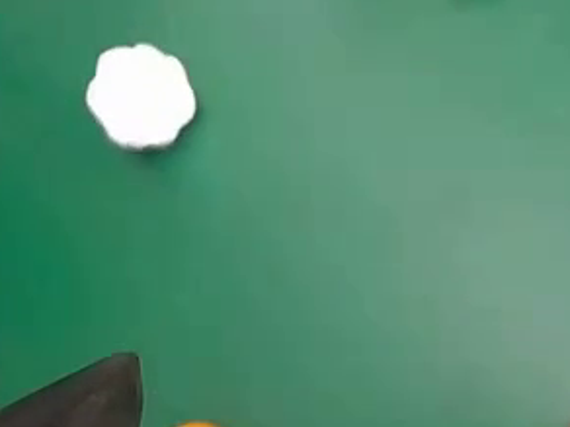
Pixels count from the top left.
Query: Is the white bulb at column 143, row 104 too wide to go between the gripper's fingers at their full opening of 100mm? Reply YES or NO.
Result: NO
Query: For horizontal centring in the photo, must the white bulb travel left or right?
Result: Right
